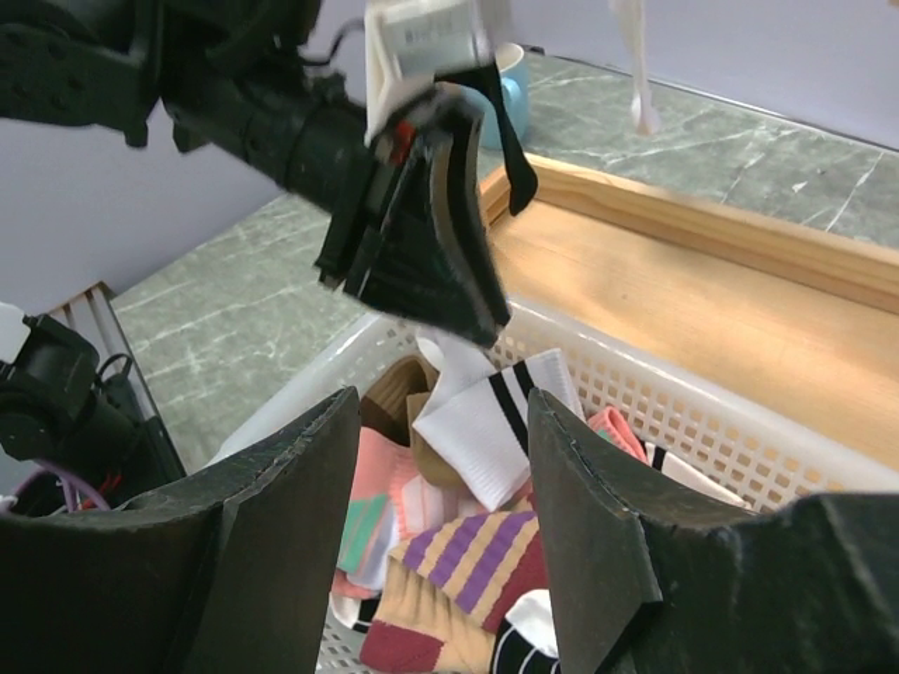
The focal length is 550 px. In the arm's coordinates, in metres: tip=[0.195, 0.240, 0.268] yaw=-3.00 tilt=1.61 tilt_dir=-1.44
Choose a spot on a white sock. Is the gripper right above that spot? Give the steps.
White sock: pixel (479, 428)
Going straight down, the gripper lands at: (553, 639)
Error right in the picture ≈ -0.030 m
Error up in the picture ≈ 0.114 m
Picture right, in the arm's axes = (cos(yaw), sin(yaw)) = (cos(-3.00), sin(-3.00)) = (-0.990, -0.141)
Picture up, in the arm's axes = (-sin(yaw), cos(yaw)) = (0.141, -0.990)
Move = error right × picture right + error up × picture up = -0.030 × (-0.990, -0.141) + 0.114 × (0.141, -0.990) = (0.046, -0.109) m
Target = tip + move = (0.195, 0.240) + (0.046, -0.109) = (0.241, 0.131) m
Distance to move = √(0.046² + (-0.109)²) = 0.118 m
Lined up (within 0.02 m)? 0.118 ≥ 0.02, so no
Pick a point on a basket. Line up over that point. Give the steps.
Basket: pixel (766, 457)
Going straight down, the gripper lands at: (553, 639)
Error right in the picture ≈ 0.129 m
Error up in the picture ≈ 0.063 m
Picture right, in the arm's axes = (cos(yaw), sin(yaw)) = (cos(-3.00), sin(-3.00)) = (-0.990, -0.141)
Picture up, in the arm's axes = (-sin(yaw), cos(yaw)) = (0.141, -0.990)
Move = error right × picture right + error up × picture up = 0.129 × (-0.990, -0.141) + 0.063 × (0.141, -0.990) = (-0.119, -0.081) m
Target = tip + move = (0.195, 0.240) + (-0.119, -0.081) = (0.076, 0.159) m
Distance to move = √((-0.119)² + (-0.081)²) = 0.144 m
Already lined up (within 0.02 m)? 0.144 ≥ 0.02, so no
